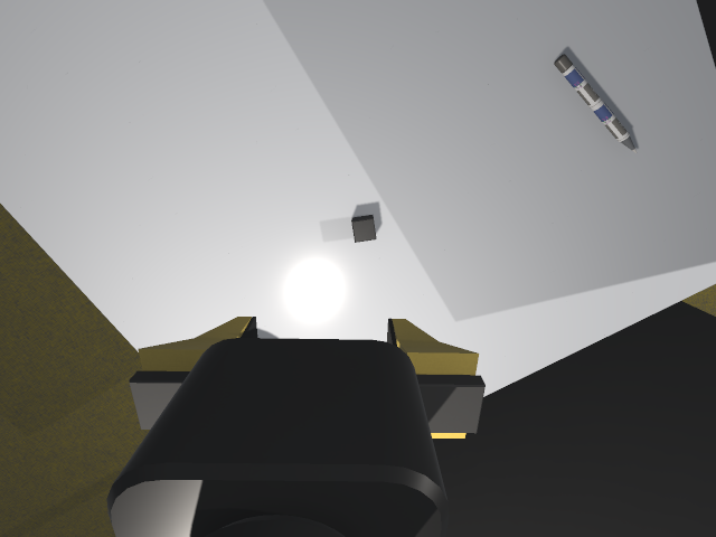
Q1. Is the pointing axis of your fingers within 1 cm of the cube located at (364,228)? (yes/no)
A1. No.

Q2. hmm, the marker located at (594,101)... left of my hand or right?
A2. Right.

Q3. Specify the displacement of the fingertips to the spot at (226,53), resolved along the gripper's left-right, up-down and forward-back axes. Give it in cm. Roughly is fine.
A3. Left 13 cm; up 17 cm; forward 32 cm.

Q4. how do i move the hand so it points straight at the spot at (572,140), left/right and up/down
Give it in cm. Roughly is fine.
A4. Right 28 cm; up 8 cm.

